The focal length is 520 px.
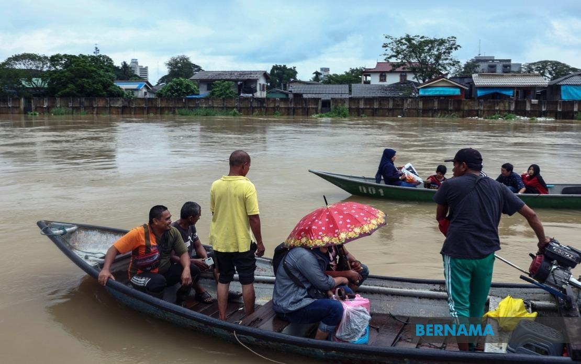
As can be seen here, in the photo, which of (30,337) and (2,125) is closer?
(30,337)

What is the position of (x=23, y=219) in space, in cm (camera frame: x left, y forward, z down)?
(451, 880, 63)

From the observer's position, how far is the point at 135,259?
4609mm

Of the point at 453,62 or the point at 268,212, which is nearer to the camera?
the point at 268,212

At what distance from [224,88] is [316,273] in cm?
4410

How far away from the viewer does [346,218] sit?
12.1 ft

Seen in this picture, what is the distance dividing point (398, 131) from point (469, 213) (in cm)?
2479

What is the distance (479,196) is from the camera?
11.2 ft

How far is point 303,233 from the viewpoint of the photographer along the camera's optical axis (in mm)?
3604

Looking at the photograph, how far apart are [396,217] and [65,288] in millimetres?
5453

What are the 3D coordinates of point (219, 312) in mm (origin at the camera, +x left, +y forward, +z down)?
(620, 4516, 1134)

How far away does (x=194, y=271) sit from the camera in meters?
4.90

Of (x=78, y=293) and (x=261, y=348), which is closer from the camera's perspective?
(x=261, y=348)

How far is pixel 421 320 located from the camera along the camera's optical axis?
13.9 ft

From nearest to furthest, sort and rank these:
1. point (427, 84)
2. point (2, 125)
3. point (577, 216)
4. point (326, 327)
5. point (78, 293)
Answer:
point (326, 327)
point (78, 293)
point (577, 216)
point (2, 125)
point (427, 84)

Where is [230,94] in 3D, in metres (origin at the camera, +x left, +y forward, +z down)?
(5.36, 46.06, -7.72)

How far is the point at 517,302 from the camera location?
155 inches

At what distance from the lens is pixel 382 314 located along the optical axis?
439 cm

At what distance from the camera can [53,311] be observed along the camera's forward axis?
17.5ft

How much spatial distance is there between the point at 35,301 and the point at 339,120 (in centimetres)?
3335

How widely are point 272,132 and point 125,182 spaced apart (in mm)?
14841

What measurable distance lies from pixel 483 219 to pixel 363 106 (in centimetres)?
3862

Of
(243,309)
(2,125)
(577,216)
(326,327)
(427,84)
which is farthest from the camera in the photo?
(427,84)
